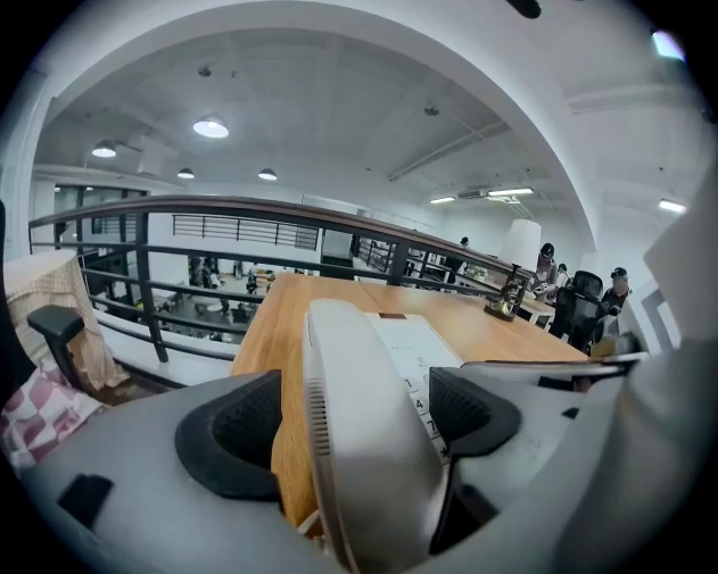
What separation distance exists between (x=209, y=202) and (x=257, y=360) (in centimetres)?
69.6

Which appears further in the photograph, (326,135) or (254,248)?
(254,248)

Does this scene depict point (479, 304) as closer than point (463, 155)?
Yes

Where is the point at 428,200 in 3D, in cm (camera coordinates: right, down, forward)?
(292.7, -366.5, 652.0)

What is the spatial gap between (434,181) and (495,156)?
2.579m

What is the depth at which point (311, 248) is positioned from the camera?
6188 millimetres

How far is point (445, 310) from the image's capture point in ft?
1.615

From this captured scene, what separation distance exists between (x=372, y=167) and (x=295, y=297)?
21.516ft

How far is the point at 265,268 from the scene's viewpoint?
7.478 m

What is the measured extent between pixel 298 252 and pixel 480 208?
22.357 feet

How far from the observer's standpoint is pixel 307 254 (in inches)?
245.06

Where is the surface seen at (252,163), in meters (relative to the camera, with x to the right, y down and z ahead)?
(-3.500, -4.054, 4.362)

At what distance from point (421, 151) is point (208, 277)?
7826 mm

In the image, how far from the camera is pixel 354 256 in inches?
269.89

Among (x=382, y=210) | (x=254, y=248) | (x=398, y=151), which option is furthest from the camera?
(x=382, y=210)

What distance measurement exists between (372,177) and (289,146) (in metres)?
3.029

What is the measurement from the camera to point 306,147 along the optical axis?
4.356 meters

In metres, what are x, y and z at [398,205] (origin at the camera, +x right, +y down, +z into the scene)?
(1.595, -3.298, 6.421)

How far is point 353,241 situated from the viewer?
7.027 metres

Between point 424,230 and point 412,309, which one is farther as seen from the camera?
point 424,230

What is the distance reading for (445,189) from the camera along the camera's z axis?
5.260m

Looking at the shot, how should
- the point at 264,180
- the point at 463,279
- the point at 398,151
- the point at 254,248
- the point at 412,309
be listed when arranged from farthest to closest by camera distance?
the point at 254,248, the point at 264,180, the point at 398,151, the point at 463,279, the point at 412,309

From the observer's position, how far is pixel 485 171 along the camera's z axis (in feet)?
10.713
